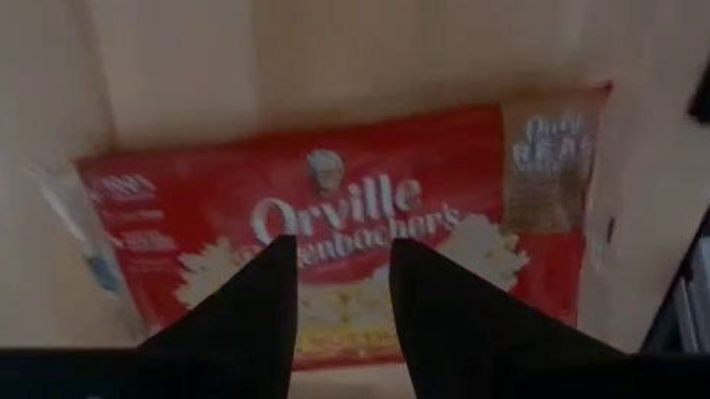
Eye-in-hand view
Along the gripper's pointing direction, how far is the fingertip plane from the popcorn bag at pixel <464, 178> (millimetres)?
38 millimetres
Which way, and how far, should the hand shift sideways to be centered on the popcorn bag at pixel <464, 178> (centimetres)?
Right 3.8 centimetres
